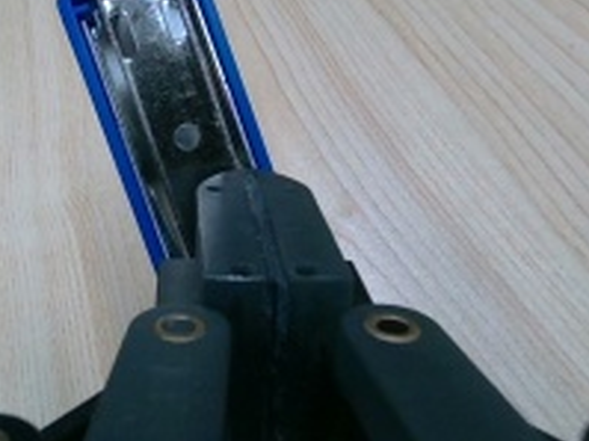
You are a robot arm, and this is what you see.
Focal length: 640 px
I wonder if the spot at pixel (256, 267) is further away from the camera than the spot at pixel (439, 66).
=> no
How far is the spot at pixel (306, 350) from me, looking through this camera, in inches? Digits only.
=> 3.3
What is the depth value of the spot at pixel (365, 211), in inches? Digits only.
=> 7.7
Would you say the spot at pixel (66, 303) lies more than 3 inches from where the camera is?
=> yes
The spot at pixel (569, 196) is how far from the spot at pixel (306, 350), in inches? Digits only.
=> 5.4
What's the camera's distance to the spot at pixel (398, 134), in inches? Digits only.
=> 8.4
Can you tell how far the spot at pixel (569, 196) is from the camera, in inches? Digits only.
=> 7.7
